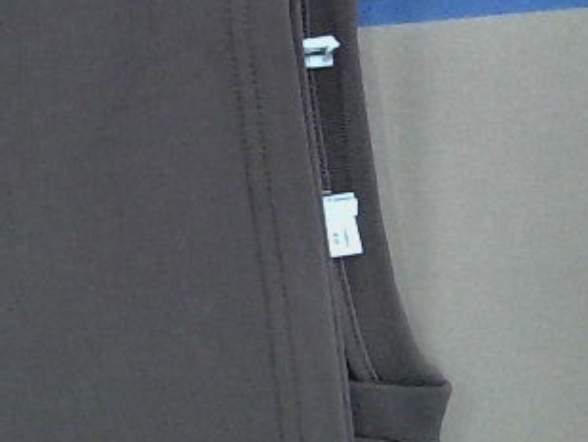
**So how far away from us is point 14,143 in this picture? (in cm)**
27.4

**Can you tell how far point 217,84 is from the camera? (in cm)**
27.4

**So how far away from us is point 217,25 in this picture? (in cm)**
27.2

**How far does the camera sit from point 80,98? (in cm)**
27.4

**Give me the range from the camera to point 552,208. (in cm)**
28.2

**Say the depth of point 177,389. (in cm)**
27.8

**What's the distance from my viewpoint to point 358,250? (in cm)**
27.7

